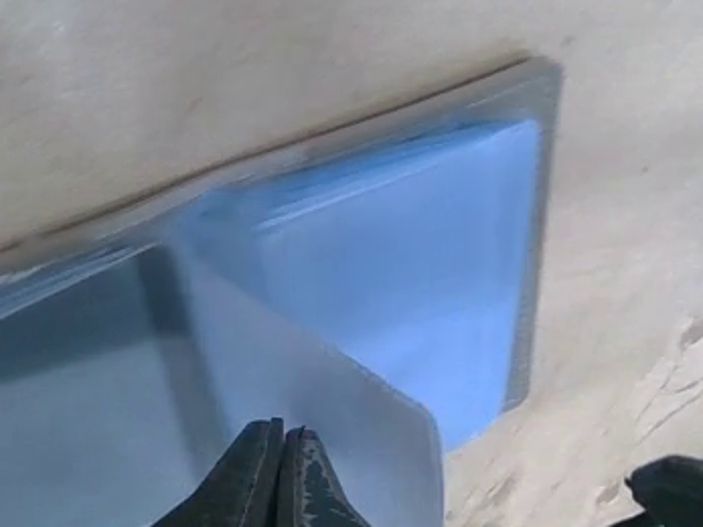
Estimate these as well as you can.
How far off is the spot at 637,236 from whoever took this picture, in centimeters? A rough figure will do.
24 centimeters
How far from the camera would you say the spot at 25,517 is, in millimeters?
167 millimeters
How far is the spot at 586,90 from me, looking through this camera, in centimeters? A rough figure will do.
20 centimeters
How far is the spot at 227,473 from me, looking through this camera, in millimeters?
114 millimeters
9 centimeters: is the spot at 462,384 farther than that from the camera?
yes
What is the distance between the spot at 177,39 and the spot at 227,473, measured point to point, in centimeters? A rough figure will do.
7 centimeters
